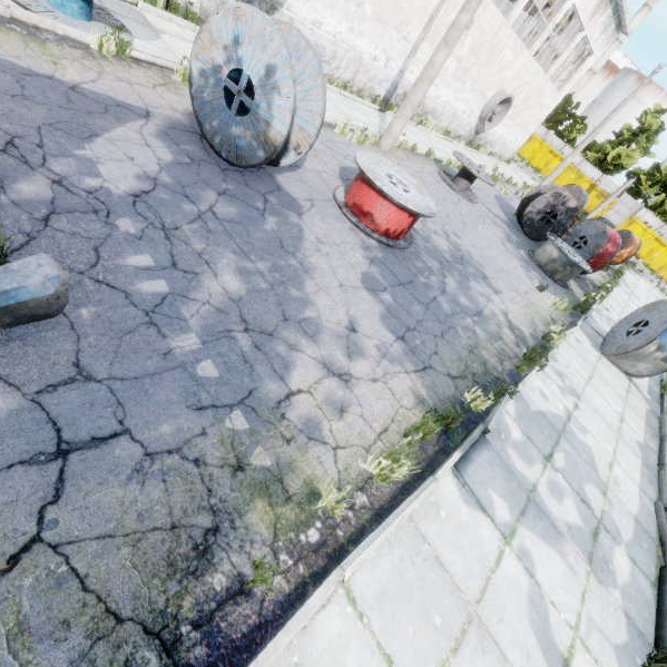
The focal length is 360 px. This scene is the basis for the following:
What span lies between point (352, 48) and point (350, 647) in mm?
17110

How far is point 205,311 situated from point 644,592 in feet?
21.7

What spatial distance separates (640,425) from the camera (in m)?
8.27

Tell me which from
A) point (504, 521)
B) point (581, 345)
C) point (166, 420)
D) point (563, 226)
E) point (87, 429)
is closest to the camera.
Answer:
point (87, 429)

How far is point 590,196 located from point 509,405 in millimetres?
43124

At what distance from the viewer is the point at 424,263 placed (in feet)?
25.6

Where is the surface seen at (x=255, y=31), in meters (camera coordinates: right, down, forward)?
(-1.09, -4.20, 5.00)

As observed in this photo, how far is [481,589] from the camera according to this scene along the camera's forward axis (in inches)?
136

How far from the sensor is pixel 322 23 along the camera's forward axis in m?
12.2

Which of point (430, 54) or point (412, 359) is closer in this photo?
point (412, 359)

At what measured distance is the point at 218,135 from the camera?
598 cm

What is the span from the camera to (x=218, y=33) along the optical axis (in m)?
5.26

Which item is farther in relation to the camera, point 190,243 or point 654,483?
point 654,483

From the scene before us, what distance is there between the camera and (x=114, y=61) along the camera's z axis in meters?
6.36

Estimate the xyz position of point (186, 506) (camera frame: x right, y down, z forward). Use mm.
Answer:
(-1090, 1280, 2635)

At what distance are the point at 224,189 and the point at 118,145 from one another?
4.76ft

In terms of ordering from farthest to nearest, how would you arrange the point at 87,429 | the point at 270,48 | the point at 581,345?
the point at 581,345
the point at 270,48
the point at 87,429

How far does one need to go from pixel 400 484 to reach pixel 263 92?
5.64 m

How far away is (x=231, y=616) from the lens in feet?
7.76

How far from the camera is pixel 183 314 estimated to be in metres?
3.70

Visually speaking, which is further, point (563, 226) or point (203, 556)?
point (563, 226)

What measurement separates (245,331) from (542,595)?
4.29 metres

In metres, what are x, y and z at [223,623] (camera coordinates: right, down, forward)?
(-0.72, 1.90, 2.32)
